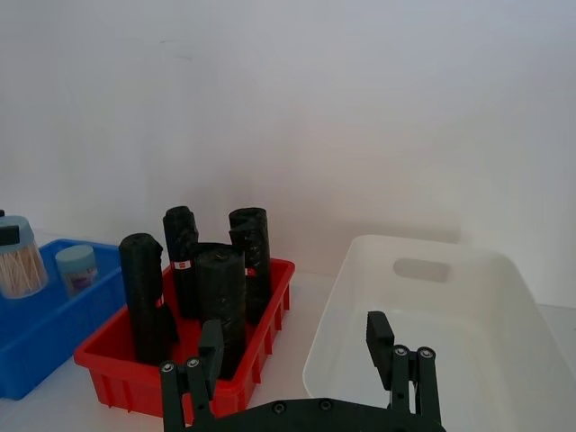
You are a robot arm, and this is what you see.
Could you estimate how far pixel column 55, row 390 is from the camera?
=> About 39.5 cm.
If you measured straight from pixel column 275, row 138 to pixel column 535, row 165 with a ruler, what would you get?
=> About 36.0 cm.
Does pixel column 519, row 21 fall at a range of less than 26 cm from the camera? (Y/N)
=> N.
What distance separates pixel column 535, row 165 from the camera?
=> About 46.1 cm.
How far away from the viewer does pixel column 184, row 255 sit?
=> About 46.4 cm.
From this vantage point, how far off is pixel column 545, row 64?
=> About 41.8 cm.
Give the 3D distance separating pixel column 184, row 255 and pixel column 519, row 21.
=> About 49.5 cm.
How far away does pixel column 275, row 138 sit from the point where this was shot?
=> About 55.3 cm.
